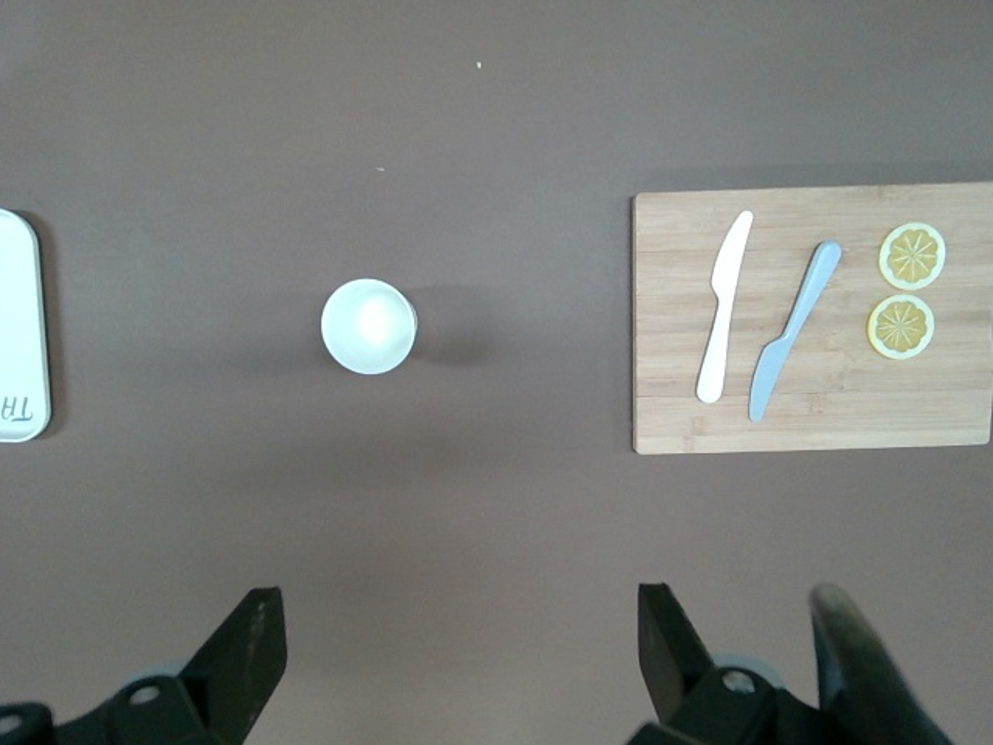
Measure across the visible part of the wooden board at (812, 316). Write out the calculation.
Physical size ≈ 23.7 cm
Opposite edges: (810, 187), (816, 448)
Size in the image = sqrt((816 - 810)^2 + (448 - 187)^2) = 261 px
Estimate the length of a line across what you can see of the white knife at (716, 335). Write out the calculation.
Physical size ≈ 16.9 cm
Opposite edges: (704, 402), (738, 216)
Size in the image = sqrt((738 - 704)^2 + (402 - 216)^2) = 189 px
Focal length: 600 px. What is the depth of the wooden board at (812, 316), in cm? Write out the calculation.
Distance = focal length * physical size / size in the image = 600 * 23.7 / 261 = 54.5 cm
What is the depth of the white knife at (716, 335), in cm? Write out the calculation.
Distance = focal length * physical size / size in the image = 600 * 16.9 / 189 = 53.7 cm
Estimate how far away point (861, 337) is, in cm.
54.2
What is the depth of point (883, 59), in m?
0.52
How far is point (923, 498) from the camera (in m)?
0.57
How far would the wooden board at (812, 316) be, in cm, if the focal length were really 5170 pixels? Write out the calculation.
Distance = focal length * physical size / size in the image = 5170 * 23.7 / 261 = 469.5 cm
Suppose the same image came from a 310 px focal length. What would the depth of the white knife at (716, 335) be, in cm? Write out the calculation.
Distance = focal length * physical size / size in the image = 310 * 16.9 / 189 = 27.7 cm
